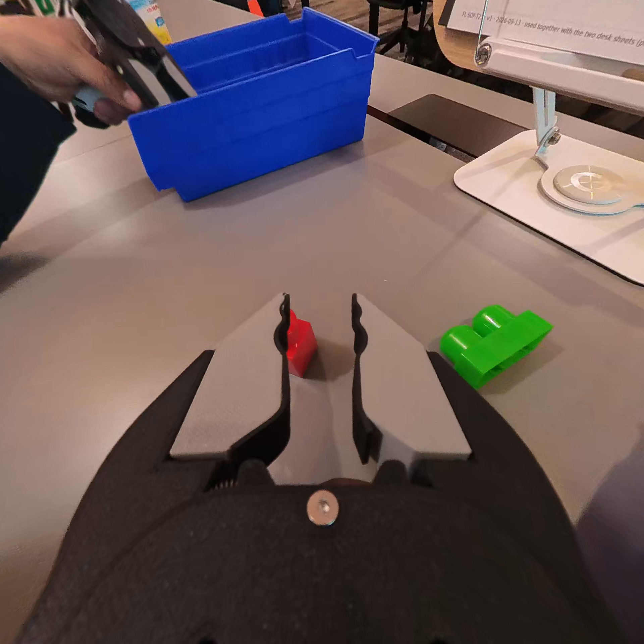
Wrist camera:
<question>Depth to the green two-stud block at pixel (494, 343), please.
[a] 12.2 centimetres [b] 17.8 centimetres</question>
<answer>[b] 17.8 centimetres</answer>
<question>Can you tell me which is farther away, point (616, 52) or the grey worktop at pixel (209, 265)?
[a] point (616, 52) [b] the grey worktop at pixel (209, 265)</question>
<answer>[b] the grey worktop at pixel (209, 265)</answer>
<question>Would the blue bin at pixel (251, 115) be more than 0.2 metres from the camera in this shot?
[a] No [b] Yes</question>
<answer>[b] Yes</answer>
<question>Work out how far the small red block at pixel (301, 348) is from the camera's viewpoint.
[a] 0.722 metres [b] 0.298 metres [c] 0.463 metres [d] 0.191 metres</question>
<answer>[d] 0.191 metres</answer>
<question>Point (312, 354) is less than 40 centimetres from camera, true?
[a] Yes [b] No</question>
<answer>[a] Yes</answer>
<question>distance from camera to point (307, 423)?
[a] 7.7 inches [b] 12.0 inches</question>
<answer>[a] 7.7 inches</answer>
